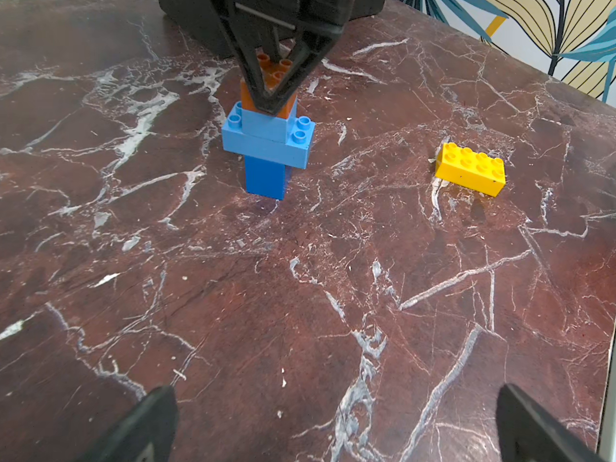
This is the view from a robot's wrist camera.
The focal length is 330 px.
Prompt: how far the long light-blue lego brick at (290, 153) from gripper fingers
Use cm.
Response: 17.5cm.

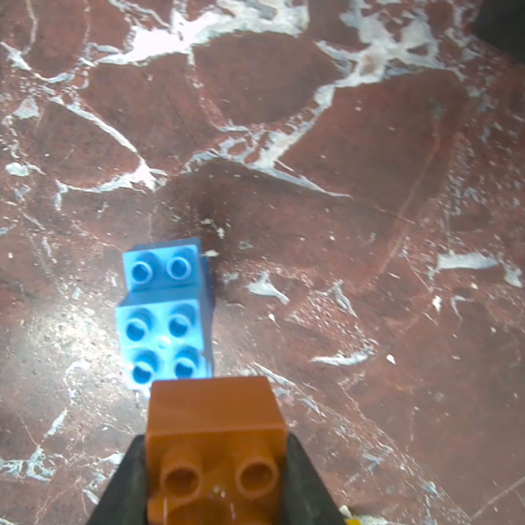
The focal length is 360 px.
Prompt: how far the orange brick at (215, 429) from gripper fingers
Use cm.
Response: 2.2cm.

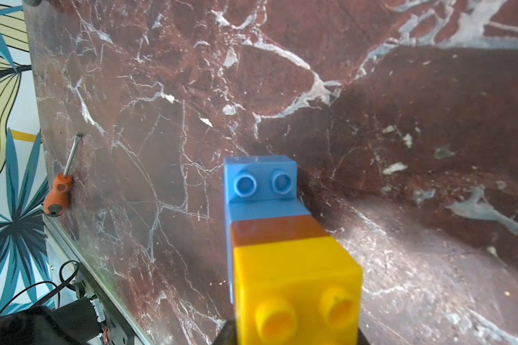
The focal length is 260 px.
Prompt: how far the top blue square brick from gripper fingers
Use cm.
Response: 5.7cm.

